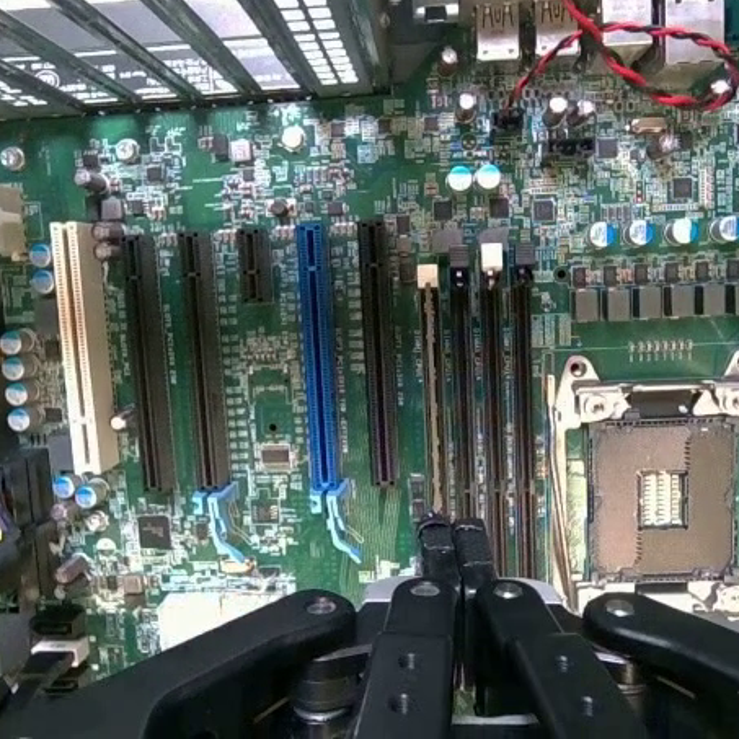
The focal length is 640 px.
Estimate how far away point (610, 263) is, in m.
0.215
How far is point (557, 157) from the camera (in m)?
0.207
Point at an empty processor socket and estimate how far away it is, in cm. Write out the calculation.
Pixel: (666, 495)
Opposite edges: (663, 421), (663, 578)
Span in the image = 578 - 421 = 157 px
True span ≈ 5.6 cm
Depth = focal length · true span / span in the image = 640 · 5.6 / 157 = 22.8 cm
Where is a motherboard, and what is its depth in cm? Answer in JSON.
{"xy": [284, 382], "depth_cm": 22.6}
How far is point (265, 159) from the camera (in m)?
0.219
